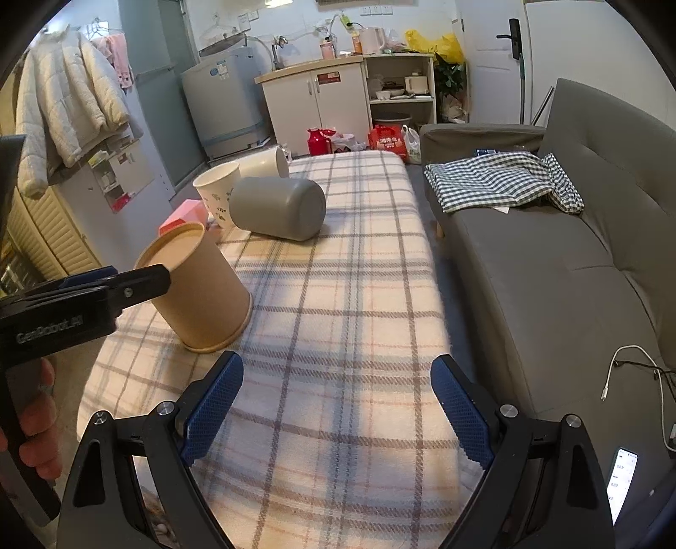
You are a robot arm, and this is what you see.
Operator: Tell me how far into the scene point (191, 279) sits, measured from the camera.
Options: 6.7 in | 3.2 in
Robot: 6.7 in
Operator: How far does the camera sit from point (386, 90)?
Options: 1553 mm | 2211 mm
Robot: 1553 mm
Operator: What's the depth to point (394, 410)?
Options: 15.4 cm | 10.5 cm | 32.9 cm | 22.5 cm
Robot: 15.4 cm
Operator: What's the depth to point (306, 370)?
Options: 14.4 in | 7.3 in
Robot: 7.3 in
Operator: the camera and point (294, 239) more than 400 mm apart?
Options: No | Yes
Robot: No
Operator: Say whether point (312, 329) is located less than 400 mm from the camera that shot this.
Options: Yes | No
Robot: Yes
